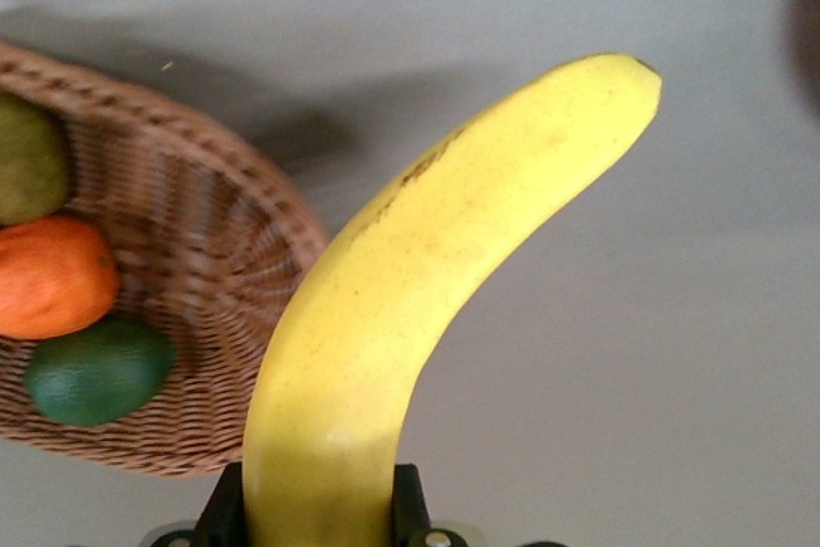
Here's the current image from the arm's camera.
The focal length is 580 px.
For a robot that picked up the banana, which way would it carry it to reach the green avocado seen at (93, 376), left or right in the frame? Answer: left
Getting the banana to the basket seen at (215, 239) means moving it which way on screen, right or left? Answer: left
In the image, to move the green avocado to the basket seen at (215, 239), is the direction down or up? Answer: up
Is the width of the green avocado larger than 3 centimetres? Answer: yep
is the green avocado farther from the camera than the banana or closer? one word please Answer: farther
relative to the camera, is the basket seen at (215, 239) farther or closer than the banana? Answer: farther
